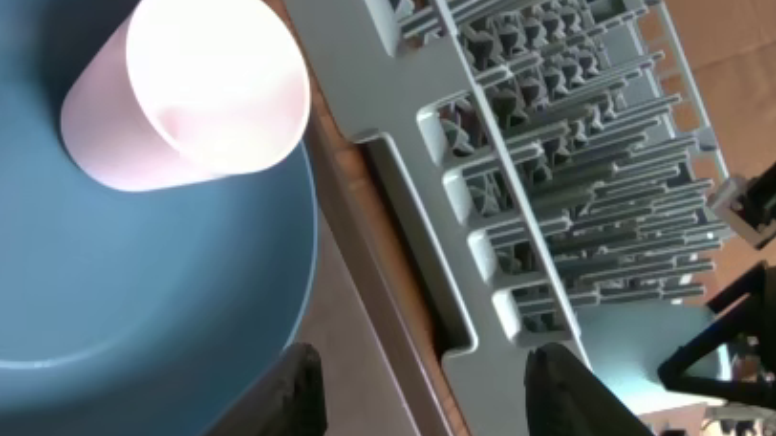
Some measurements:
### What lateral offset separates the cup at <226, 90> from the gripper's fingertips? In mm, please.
84mm to the left

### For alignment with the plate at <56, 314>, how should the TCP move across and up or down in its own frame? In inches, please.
5.8in to the left / 3.6in down

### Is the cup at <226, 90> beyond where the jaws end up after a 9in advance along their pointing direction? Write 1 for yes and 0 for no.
0

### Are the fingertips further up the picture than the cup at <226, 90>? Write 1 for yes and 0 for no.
0

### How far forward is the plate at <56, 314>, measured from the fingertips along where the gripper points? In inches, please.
about 4.7in

